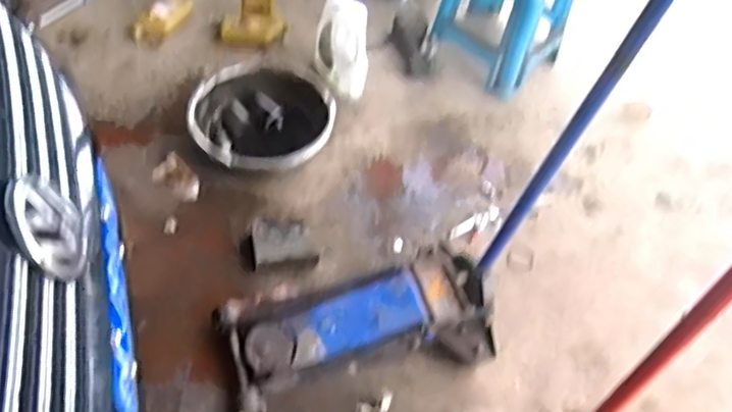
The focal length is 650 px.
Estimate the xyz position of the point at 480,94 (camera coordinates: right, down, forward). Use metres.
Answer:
(0.369, -0.359, 2.095)

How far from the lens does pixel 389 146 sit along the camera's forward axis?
75.95 inches

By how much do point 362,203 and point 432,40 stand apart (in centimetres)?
64.0

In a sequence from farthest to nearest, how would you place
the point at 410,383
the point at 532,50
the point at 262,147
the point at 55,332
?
the point at 532,50, the point at 262,147, the point at 410,383, the point at 55,332

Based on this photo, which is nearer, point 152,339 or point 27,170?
point 27,170

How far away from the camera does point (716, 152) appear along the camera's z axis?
205.1 centimetres

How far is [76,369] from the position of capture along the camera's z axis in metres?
0.823

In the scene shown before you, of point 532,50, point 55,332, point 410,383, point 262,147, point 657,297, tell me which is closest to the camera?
point 55,332

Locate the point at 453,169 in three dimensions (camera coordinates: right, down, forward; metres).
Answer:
(0.254, -0.106, 1.900)

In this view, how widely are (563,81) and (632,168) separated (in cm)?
34.8

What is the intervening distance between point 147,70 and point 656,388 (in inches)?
66.17

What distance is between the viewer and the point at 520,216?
1322 mm

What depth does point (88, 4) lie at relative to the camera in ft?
6.791

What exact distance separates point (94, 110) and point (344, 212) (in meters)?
0.750

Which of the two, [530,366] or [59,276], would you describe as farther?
[530,366]

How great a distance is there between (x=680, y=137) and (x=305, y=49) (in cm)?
122.9

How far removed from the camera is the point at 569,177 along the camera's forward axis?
6.370 ft

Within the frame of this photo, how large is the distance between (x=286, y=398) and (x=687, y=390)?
93.9 cm

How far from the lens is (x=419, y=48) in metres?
2.108

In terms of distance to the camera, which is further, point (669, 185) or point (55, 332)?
point (669, 185)

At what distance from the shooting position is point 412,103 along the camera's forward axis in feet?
6.680

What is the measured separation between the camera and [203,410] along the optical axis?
4.665 feet

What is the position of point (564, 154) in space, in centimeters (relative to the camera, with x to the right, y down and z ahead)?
(35.5, -9.2, 116.5)
